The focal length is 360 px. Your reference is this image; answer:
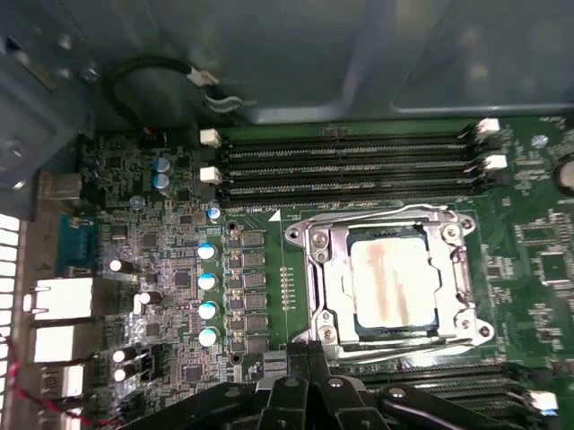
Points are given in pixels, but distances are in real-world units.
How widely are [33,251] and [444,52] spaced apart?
196 millimetres

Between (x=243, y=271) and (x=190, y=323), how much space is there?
36 millimetres

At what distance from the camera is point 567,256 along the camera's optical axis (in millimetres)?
191

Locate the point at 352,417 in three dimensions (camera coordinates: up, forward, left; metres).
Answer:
(-0.049, 0.087, -0.017)

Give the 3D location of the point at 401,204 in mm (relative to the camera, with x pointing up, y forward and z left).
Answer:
(8, 192, -63)

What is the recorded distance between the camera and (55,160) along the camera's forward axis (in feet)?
0.55

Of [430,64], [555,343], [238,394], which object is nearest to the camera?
[238,394]

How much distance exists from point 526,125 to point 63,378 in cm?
27.6

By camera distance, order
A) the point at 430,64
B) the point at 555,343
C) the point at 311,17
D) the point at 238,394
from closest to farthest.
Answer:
the point at 238,394 < the point at 311,17 < the point at 430,64 < the point at 555,343

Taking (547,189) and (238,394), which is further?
(547,189)

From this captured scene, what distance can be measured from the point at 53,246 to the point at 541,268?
248mm

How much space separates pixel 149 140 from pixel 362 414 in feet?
0.56

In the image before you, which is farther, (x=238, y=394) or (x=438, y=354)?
(x=438, y=354)

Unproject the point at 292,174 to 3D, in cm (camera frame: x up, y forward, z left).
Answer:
(2.4, 19.2, -0.4)

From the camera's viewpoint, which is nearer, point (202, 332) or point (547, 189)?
point (202, 332)

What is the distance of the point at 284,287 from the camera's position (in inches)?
7.16

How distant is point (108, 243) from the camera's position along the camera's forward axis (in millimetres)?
183

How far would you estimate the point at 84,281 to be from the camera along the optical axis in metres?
0.15

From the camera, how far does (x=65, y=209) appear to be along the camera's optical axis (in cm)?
17.4

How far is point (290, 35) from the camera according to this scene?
0.453 feet

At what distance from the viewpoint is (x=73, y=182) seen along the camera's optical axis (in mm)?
164

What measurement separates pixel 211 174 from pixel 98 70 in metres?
0.06

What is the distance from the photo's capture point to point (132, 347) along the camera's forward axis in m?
0.17
